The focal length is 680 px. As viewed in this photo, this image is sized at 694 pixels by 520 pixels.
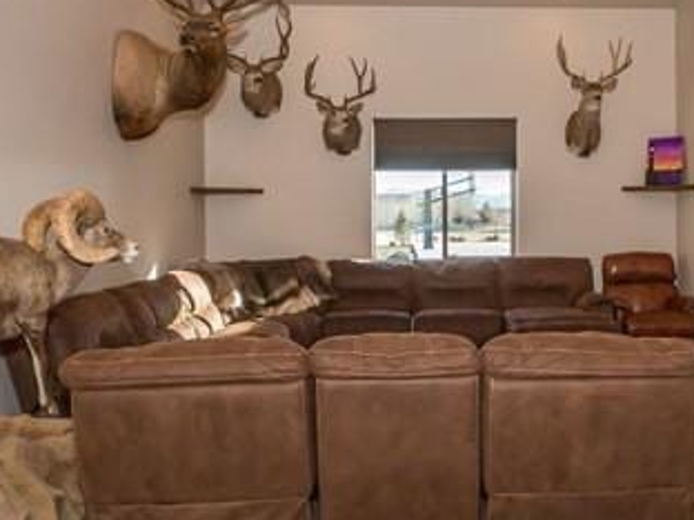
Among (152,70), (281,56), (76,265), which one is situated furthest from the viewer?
(281,56)

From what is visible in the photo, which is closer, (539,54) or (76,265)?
(76,265)

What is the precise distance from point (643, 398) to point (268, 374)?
4.16 feet

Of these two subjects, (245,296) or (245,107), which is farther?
(245,107)

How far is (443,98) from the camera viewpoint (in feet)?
23.5

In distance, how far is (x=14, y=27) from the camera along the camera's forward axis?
374cm

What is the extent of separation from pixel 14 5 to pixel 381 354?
9.11 ft

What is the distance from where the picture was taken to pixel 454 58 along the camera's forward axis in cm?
714

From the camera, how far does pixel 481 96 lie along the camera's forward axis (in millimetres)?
7135

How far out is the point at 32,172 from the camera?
3939mm

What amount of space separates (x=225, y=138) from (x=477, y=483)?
570 cm

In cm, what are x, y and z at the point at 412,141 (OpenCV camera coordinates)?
(73, -129, 725)

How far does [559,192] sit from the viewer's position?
710cm

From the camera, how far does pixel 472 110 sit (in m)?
7.16

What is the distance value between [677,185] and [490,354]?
201 inches

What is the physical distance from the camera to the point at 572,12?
22.8 feet

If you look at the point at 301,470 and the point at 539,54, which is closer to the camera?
the point at 301,470

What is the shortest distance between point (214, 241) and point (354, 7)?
2.87 m

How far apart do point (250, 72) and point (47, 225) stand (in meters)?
3.95

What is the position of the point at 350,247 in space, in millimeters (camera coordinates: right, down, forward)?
(78, -144, 7403)

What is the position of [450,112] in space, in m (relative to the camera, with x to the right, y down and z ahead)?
(1.13, -1.60, 7.19)

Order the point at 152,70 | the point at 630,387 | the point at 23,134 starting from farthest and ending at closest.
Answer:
the point at 152,70, the point at 23,134, the point at 630,387

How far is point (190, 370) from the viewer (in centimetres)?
236
